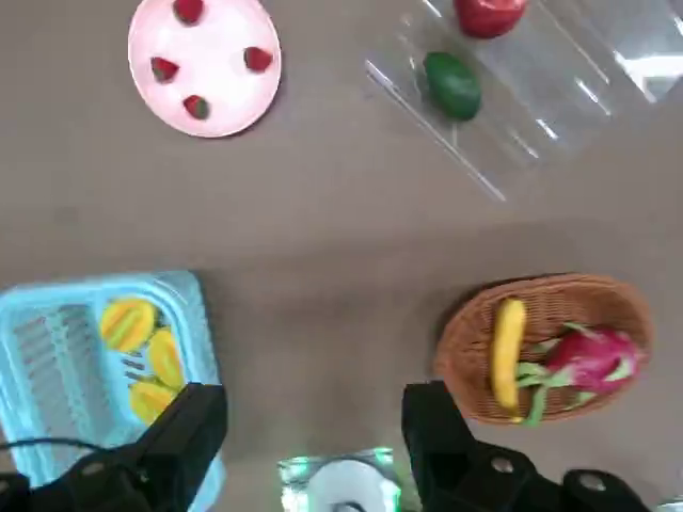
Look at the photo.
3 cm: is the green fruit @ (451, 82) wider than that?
yes
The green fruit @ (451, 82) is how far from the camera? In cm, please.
51.4
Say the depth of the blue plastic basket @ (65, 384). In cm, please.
55.8
